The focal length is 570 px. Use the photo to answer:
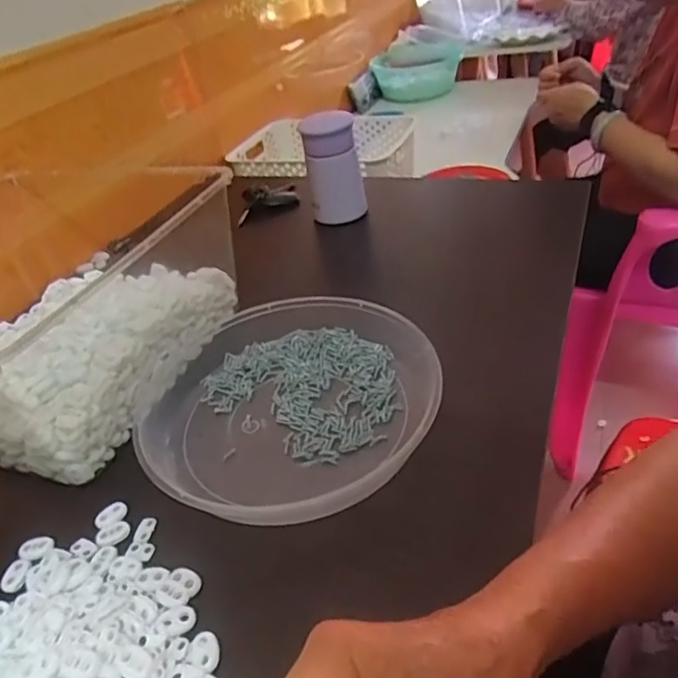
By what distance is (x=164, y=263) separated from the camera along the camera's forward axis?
2.092ft

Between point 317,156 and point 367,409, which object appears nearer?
point 367,409

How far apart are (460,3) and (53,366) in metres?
2.038

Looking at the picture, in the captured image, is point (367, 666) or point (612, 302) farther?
point (612, 302)

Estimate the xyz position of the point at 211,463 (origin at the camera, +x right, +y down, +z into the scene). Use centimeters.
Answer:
(-9.9, 9.6, 44.3)

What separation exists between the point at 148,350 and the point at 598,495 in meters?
0.353

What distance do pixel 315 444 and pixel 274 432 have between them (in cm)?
3.9

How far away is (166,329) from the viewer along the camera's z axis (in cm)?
49.7

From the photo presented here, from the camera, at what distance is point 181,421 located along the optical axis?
0.490 m

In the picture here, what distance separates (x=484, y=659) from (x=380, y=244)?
0.640 m

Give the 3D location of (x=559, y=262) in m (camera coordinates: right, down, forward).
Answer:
(0.314, -0.109, 0.817)

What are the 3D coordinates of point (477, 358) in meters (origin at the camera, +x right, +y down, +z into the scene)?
(0.210, 0.030, 0.863)

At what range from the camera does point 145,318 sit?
477 millimetres

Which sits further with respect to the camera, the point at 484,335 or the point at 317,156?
the point at 484,335

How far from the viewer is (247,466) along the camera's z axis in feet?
1.431

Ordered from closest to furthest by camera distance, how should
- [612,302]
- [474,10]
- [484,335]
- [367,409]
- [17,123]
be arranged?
[367,409]
[17,123]
[484,335]
[612,302]
[474,10]

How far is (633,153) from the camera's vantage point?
923 millimetres

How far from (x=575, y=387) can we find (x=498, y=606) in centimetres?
101.2

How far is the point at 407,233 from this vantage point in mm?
796

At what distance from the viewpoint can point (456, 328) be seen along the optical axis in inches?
33.73

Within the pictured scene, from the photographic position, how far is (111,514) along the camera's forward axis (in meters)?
0.408

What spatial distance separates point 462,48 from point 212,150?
37.74 inches

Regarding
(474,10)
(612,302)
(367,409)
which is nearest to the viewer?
(367,409)
